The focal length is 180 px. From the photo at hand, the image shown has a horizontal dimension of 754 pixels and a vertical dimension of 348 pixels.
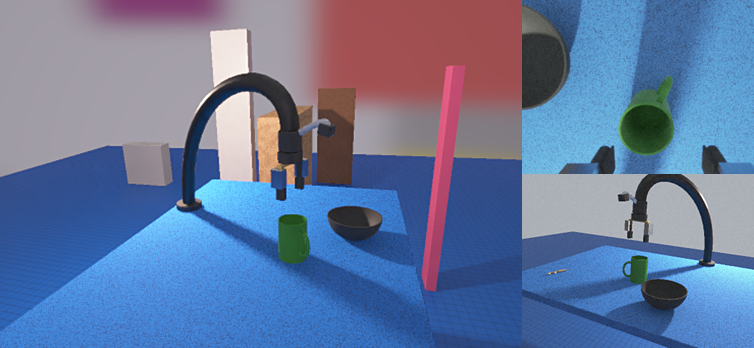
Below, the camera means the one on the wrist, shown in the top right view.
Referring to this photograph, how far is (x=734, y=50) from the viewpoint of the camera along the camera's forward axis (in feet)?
0.97

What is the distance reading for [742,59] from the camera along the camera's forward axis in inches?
11.72

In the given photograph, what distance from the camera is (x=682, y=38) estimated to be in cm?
30.4

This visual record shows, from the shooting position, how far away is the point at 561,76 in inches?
12.59

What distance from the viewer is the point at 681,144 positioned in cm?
33.2

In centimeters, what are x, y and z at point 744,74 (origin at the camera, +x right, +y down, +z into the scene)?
(19.0, -2.1, 30.1)

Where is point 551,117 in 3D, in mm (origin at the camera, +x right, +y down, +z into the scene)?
(-159, 59, 350)

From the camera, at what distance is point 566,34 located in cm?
32.3

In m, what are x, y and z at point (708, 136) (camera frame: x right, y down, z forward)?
(0.134, 0.094, 0.324)

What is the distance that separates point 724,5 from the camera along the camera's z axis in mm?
289

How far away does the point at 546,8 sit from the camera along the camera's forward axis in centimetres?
32.1

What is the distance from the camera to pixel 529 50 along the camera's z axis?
0.33 m
